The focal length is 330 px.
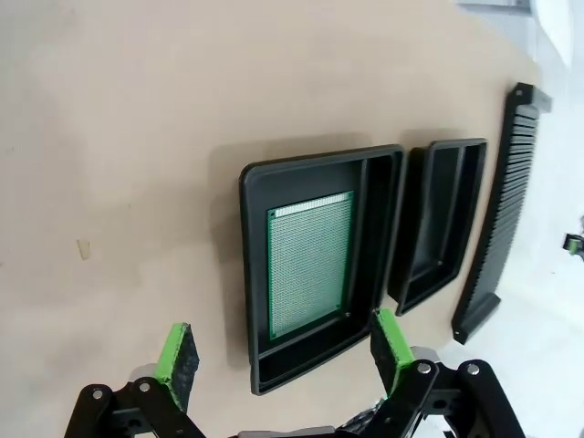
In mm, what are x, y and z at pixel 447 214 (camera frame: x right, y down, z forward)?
(187, -11, 366)

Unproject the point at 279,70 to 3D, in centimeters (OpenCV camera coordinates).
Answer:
(-0.7, -9.1, 18.3)

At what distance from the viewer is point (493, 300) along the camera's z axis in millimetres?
609

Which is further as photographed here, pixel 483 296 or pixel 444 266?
pixel 483 296

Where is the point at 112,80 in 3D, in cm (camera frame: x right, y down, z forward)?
(-8.6, -6.9, 13.2)

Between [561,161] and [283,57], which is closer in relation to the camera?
[283,57]

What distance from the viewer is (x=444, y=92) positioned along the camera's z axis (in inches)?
11.45

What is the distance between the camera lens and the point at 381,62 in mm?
227

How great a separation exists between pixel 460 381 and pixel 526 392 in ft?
6.484

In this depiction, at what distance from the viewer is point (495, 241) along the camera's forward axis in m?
0.490

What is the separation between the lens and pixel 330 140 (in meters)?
0.225

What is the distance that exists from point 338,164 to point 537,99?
0.405 m

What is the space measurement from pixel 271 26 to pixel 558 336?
1858 millimetres

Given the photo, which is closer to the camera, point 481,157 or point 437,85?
point 437,85

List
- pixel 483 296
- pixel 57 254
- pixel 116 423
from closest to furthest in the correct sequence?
pixel 116 423
pixel 57 254
pixel 483 296

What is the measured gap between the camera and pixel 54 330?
0.152 metres

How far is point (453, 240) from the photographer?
380mm

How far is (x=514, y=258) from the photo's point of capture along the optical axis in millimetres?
1433

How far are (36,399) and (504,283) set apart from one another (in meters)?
1.885

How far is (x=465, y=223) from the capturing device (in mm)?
367

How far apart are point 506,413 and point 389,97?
0.775ft

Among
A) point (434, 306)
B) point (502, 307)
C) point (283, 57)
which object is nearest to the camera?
point (283, 57)

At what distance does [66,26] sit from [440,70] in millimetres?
305
